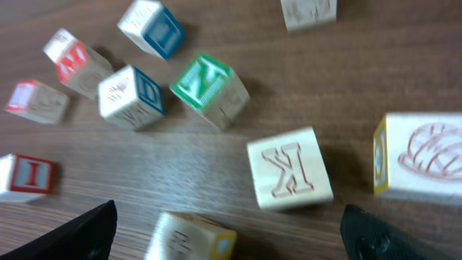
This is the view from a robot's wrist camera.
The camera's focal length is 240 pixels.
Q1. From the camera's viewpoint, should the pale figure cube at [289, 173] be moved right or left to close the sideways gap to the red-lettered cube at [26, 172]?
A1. Left

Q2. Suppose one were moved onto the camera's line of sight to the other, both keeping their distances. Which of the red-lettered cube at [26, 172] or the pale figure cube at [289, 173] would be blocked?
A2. The red-lettered cube

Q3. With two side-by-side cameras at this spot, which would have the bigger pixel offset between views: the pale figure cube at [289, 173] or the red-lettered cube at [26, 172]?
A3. The pale figure cube

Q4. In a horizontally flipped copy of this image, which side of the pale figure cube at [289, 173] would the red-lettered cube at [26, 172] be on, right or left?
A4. Right

